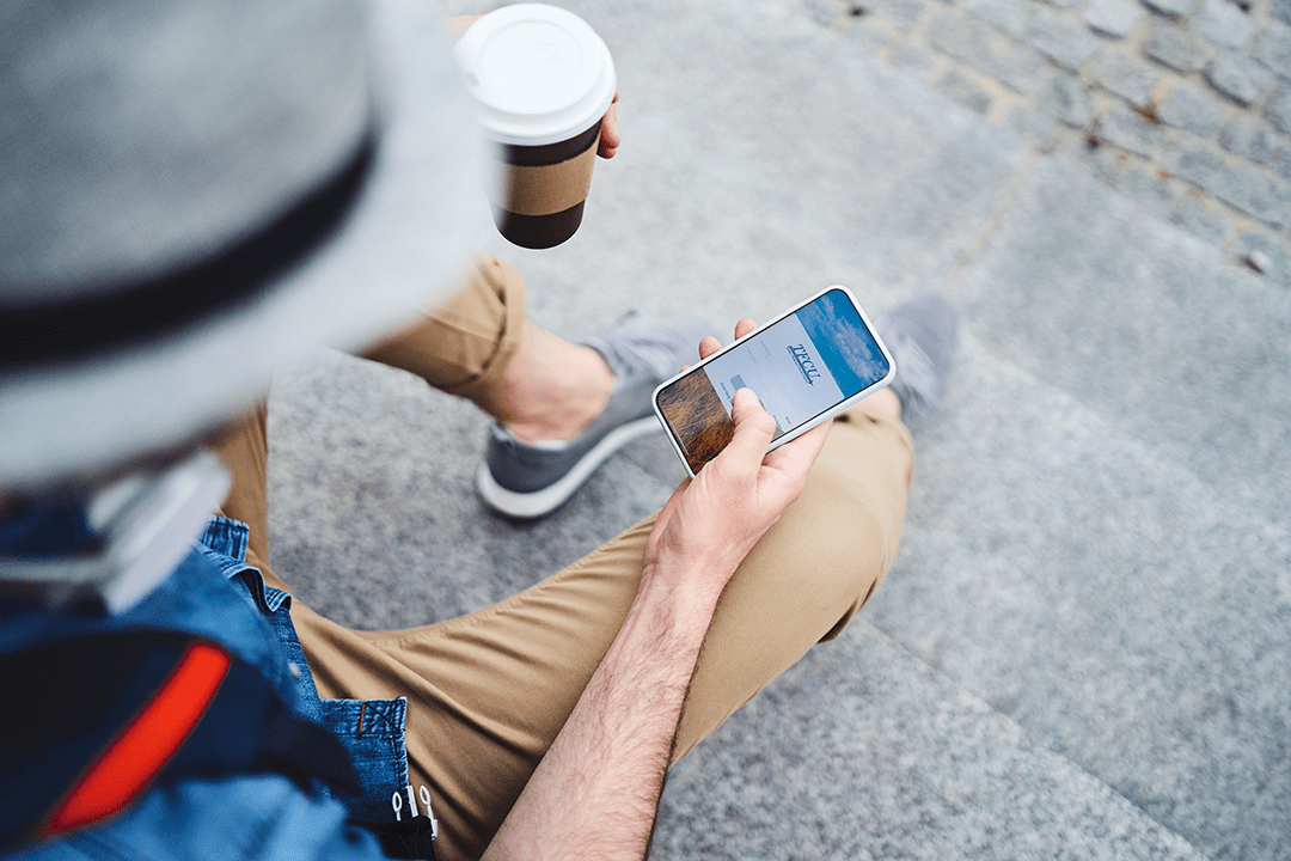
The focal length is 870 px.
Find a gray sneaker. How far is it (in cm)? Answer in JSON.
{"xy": [610, 433], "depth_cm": 78.1}
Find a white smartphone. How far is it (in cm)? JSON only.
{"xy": [779, 376], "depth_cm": 60.9}
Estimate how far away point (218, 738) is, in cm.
34.9
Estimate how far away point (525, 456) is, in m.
0.71
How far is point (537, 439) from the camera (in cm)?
71.6
